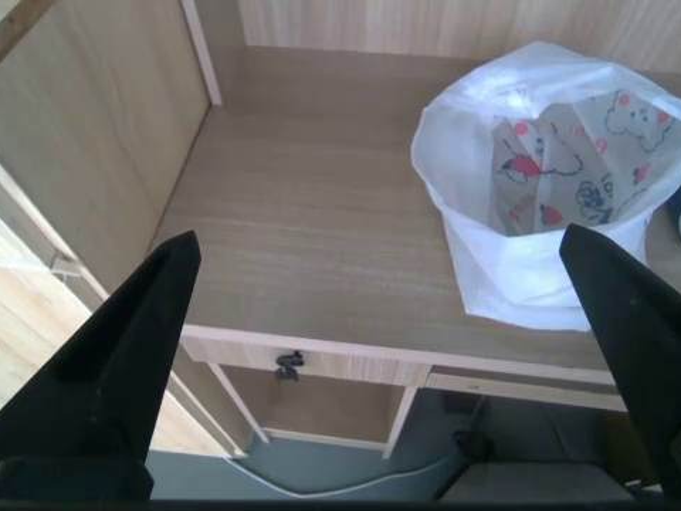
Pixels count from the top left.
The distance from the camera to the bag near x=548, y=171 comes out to 57.0 cm.
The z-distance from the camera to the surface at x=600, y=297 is 11.0 cm.
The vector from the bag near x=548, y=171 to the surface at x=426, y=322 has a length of 25.9 cm.
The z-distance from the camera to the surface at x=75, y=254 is 38.4 cm.
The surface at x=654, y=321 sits 9.2 cm from the camera.
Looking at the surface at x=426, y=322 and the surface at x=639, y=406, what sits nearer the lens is the surface at x=639, y=406.
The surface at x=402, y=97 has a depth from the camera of 65.7 cm.
